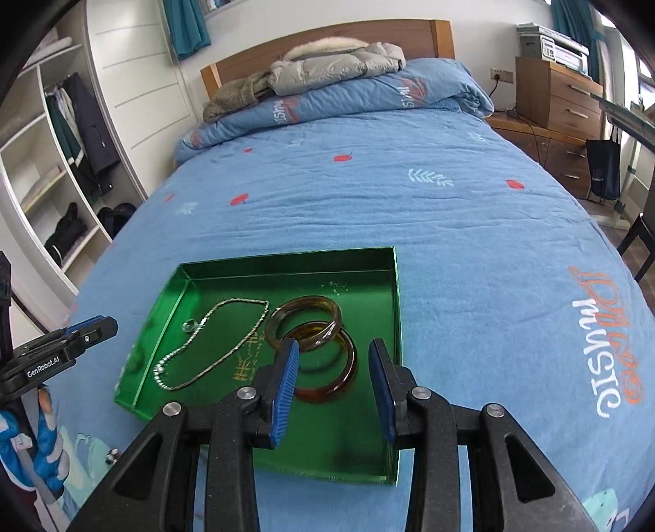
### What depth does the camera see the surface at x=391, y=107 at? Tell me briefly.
Estimated at 0.854 m.

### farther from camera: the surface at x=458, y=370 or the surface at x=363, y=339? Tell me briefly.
Looks like the surface at x=363, y=339.

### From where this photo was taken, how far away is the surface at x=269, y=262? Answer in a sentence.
I'd say 0.296 m.

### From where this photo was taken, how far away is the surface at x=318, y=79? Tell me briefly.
Approximately 0.806 m.

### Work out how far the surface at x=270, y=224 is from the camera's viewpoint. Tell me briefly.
About 0.403 m from the camera.

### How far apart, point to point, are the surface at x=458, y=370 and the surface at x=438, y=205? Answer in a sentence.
I get 0.266 m.

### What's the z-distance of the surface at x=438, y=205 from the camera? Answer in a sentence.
It's roughly 0.362 m from the lens.

